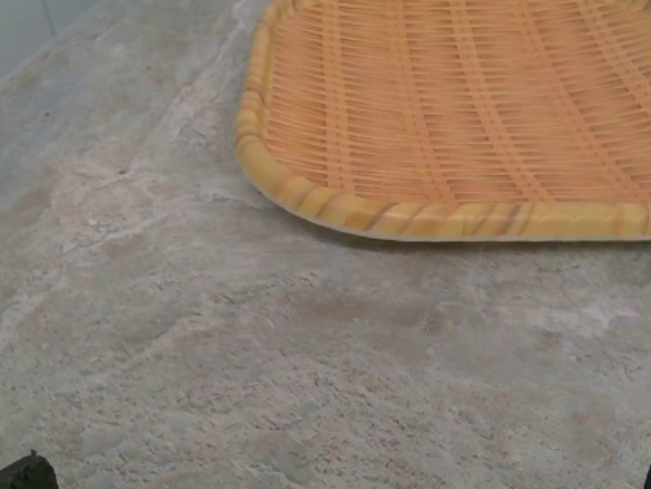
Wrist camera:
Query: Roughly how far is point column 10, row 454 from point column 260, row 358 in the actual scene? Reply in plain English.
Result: The segment joining point column 10, row 454 and point column 260, row 358 has a length of 2.7 in.
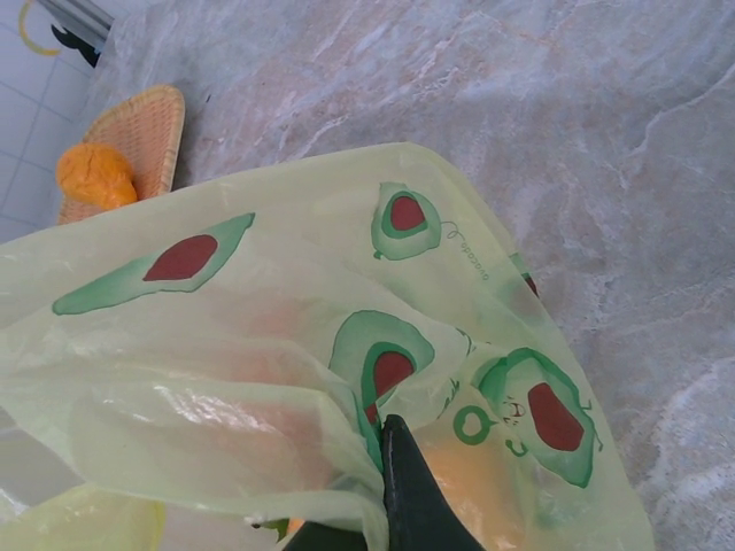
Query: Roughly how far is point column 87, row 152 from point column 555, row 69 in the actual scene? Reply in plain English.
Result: The segment joining point column 87, row 152 and point column 555, row 69 has a length of 16.6 in.
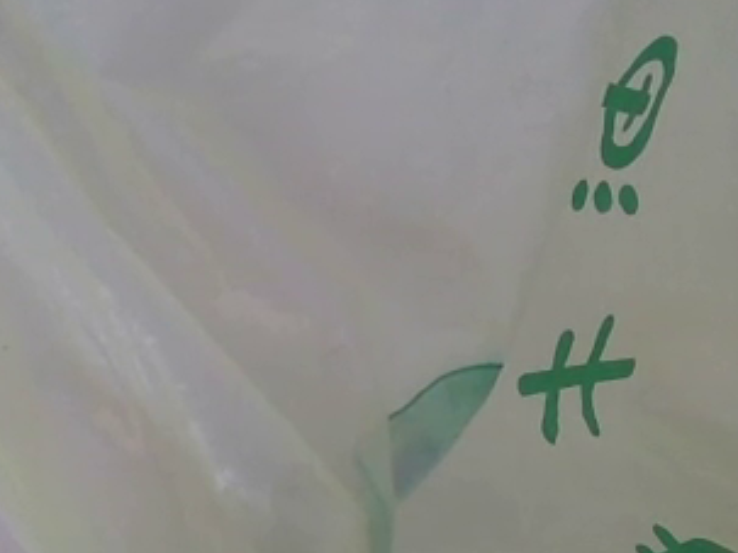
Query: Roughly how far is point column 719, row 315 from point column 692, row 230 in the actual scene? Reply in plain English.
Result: The segment joining point column 719, row 315 and point column 692, row 230 has a length of 0.9 in.
